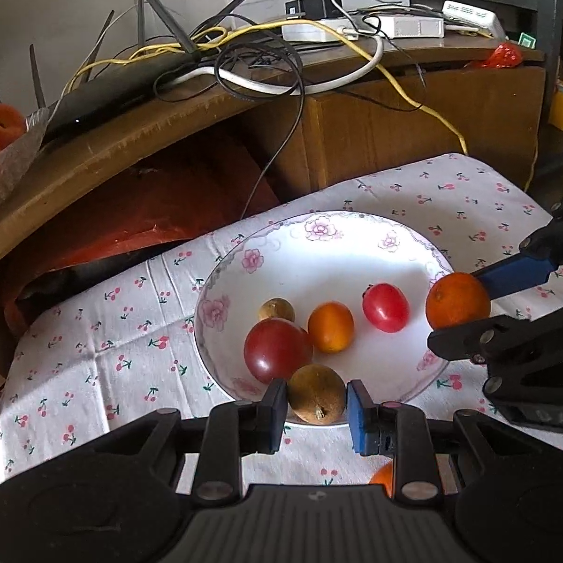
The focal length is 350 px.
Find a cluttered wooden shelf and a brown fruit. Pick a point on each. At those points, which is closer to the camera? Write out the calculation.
Cluttered wooden shelf: at (126, 135), depth ≈ 20.8 cm
Brown fruit: at (316, 394), depth ≈ 14.9 cm
Depths: 14.9 < 20.8
Closer to the camera: brown fruit
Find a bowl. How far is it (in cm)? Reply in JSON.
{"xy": [338, 243], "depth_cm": 28.9}
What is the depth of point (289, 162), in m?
0.40
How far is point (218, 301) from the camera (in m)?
0.25
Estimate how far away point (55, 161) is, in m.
0.22
